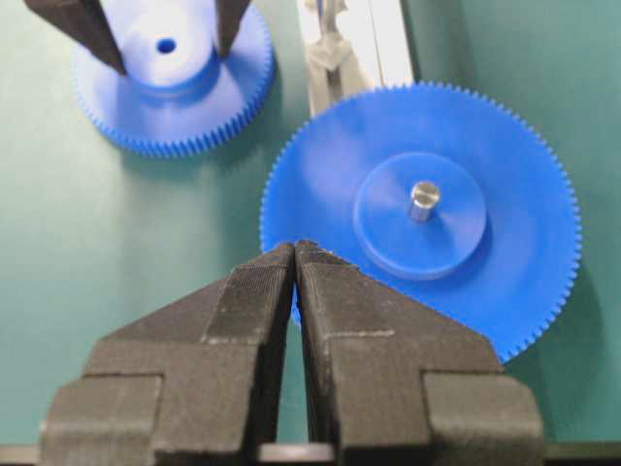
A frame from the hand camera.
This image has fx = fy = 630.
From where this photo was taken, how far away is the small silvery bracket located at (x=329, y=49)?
The depth is 35.4 centimeters.
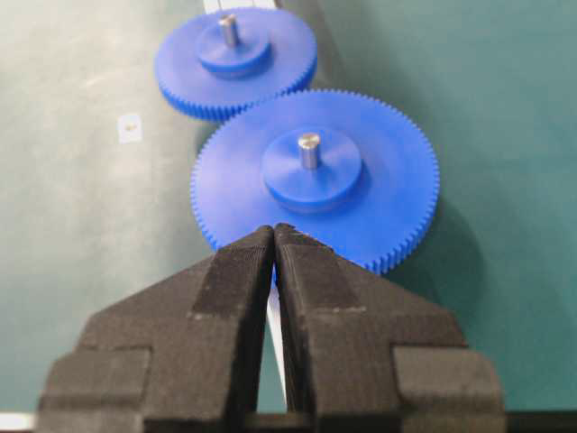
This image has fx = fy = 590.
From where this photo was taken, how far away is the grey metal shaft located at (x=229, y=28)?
The depth is 40.5 centimeters.
